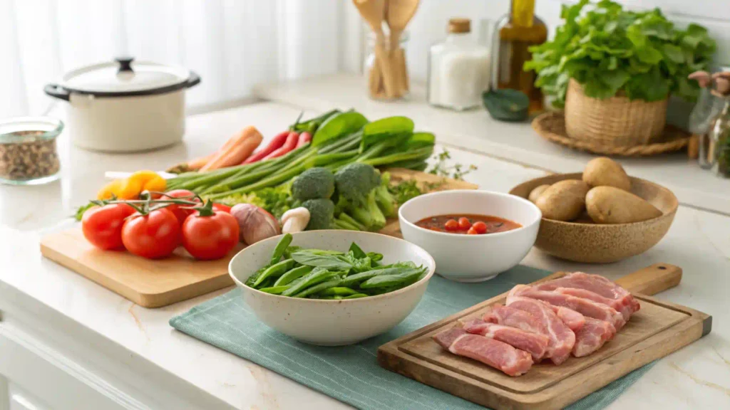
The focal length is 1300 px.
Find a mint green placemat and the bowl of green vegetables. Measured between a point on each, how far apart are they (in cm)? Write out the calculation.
Mint green placemat: pixel (360, 360), depth ≈ 123.5 cm
Bowl of green vegetables: pixel (332, 284), depth ≈ 123.1 cm
Difference across the image ≈ 7.8 cm
Depth difference = 123.5 − 123.1 = 0.4 cm
Distance = √(difference across the image² + depth difference²) = √(7.8² + 0.4²) = 7.8 cm
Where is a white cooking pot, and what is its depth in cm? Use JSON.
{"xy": [125, 104], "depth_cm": 185.9}
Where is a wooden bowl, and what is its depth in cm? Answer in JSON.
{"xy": [603, 235], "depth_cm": 141.7}
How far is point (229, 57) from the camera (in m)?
2.412
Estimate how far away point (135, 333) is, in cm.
129.6
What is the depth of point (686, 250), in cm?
151.9
